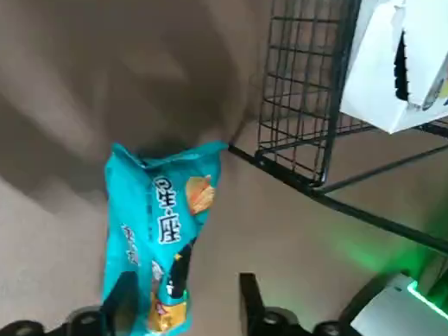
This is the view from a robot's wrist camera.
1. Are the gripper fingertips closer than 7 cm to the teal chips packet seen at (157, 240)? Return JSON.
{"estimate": true}
